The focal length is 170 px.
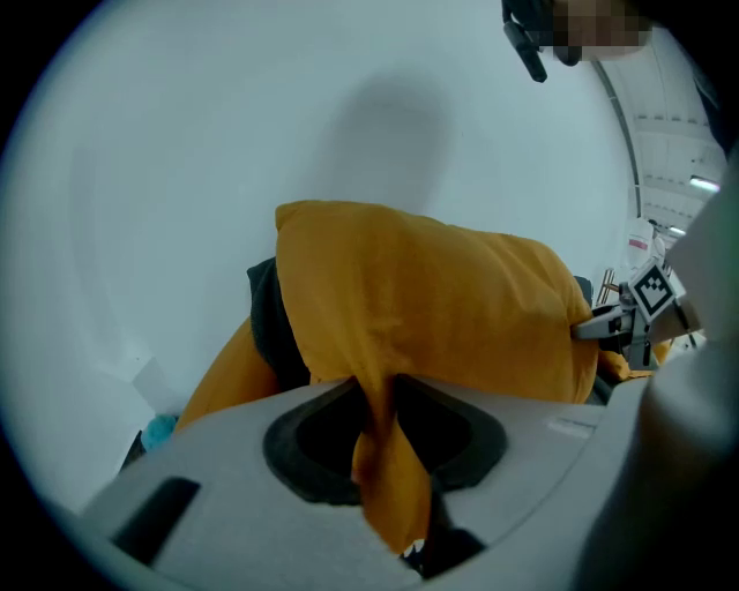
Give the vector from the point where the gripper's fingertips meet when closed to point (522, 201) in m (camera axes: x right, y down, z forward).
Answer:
(0.388, -0.295, 0.241)

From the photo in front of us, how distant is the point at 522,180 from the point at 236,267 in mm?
686

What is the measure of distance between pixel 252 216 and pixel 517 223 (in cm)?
60.3

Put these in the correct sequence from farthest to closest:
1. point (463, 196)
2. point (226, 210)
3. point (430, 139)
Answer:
1. point (463, 196)
2. point (430, 139)
3. point (226, 210)

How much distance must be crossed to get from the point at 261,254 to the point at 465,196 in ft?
1.353

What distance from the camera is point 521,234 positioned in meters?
0.388

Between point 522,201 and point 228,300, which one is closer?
point 228,300

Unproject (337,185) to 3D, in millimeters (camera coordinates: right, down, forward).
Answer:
(-60, -176, 259)

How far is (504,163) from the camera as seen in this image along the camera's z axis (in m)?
0.302

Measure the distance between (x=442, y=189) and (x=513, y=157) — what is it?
0.254 metres

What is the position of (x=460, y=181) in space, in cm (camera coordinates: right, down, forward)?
(17.6, -22.5, 30.1)

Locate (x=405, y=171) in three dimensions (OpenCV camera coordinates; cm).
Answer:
(5.7, -21.6, 27.4)

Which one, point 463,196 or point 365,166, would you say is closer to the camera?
point 365,166

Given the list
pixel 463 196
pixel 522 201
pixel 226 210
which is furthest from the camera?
pixel 522 201

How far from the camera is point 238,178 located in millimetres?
212

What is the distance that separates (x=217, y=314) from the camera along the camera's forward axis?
0.905 ft

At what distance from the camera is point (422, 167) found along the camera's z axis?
0.277m

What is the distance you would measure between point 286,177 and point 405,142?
0.704 feet

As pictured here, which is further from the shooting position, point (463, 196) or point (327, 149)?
point (463, 196)

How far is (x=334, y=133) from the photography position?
0.224m

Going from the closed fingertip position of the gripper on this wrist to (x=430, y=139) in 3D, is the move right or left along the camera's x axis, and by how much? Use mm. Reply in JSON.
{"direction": "right", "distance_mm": 97}

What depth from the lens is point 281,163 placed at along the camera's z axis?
0.733 feet

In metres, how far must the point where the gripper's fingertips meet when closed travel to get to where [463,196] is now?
0.370

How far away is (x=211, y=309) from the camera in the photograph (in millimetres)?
271

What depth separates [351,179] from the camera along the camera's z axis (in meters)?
0.261

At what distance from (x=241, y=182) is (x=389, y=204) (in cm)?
25.6
